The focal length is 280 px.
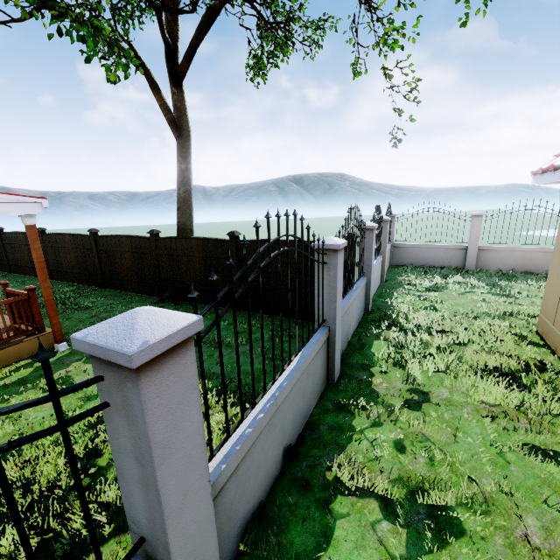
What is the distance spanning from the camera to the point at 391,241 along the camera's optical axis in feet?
42.7

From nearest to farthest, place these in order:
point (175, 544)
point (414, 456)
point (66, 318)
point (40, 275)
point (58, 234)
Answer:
point (175, 544), point (414, 456), point (40, 275), point (66, 318), point (58, 234)

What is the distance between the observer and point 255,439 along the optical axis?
2490 mm

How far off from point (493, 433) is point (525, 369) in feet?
5.87

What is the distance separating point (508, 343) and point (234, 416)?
5.57 meters

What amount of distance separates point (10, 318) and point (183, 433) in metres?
6.33

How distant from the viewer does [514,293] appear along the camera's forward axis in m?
8.77

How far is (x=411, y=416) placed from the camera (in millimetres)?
3896

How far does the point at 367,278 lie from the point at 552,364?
150 inches

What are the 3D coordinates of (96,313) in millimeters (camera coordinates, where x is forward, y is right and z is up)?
(8117, -5314, -977)

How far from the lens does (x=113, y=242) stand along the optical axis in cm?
980

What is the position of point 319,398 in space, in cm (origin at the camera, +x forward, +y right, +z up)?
(430, 61, -182)

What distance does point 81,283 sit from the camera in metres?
11.3

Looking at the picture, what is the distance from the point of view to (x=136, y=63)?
15.4 feet

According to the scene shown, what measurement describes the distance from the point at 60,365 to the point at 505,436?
24.2ft

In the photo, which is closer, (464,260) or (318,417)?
(318,417)

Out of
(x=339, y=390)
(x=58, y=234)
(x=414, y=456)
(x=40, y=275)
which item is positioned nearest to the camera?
(x=414, y=456)

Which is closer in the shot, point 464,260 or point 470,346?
point 470,346

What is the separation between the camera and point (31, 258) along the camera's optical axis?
12.7m

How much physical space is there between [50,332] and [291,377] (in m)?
5.94

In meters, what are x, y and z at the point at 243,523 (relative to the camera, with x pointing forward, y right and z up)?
(2.48, -0.32, -2.16)

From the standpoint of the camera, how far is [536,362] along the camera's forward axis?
16.6ft

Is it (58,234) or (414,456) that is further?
(58,234)
